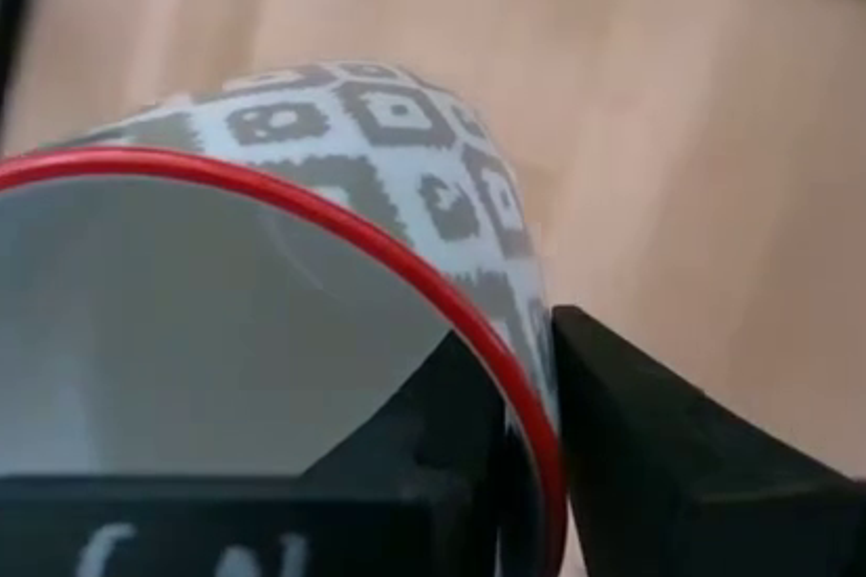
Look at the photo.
Is the white mug at (156, 303) neither right of the centre nor in the exact middle of the photo?

Yes.

Seen from the wrist camera, if the gripper carried a box over to the white mug at (156, 303), which way would the gripper move, left or right?

Left.

